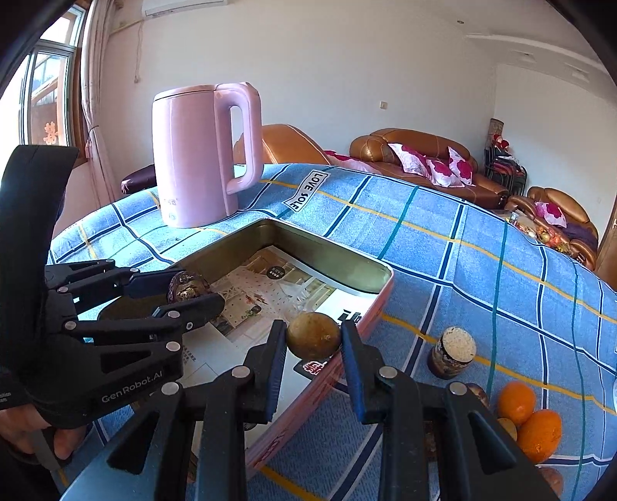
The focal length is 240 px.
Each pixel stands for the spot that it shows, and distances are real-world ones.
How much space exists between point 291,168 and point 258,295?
285 millimetres

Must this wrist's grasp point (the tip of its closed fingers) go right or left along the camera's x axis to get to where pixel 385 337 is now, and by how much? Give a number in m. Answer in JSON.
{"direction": "right", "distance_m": 0.061}

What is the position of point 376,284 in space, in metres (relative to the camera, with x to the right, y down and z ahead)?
(0.057, 0.017, 0.203)

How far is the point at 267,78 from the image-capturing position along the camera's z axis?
1622mm

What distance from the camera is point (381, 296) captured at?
0.525 feet

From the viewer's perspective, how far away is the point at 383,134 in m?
2.167

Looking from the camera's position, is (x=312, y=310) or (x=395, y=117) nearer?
(x=312, y=310)

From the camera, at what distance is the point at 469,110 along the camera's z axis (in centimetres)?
241.3

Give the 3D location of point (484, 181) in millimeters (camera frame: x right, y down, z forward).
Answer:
(2328, -1126, 2409)

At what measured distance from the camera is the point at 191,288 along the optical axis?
151mm

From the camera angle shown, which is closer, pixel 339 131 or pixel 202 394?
pixel 202 394

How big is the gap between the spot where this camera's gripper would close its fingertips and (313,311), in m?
0.076

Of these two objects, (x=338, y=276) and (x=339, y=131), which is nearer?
(x=338, y=276)

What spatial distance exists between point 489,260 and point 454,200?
0.111m

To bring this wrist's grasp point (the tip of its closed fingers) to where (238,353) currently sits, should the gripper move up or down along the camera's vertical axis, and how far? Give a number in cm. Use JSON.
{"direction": "down", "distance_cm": 3.1}

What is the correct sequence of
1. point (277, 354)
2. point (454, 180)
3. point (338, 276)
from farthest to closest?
point (454, 180), point (338, 276), point (277, 354)

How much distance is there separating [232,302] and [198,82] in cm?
221.4

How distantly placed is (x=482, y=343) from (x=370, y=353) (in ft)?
0.544

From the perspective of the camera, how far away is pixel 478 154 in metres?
2.886

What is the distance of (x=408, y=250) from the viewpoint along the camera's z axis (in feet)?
0.922

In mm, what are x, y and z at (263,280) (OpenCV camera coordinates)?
(-48, 15, 234)

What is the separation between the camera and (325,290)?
226mm

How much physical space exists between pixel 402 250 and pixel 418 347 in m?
0.140

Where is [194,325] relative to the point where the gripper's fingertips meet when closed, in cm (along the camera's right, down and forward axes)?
(-7.4, 0.1, 0.3)

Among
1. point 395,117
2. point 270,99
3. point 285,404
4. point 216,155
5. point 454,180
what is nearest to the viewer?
point 285,404

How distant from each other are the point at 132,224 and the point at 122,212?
0.146ft

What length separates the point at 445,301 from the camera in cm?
21.5
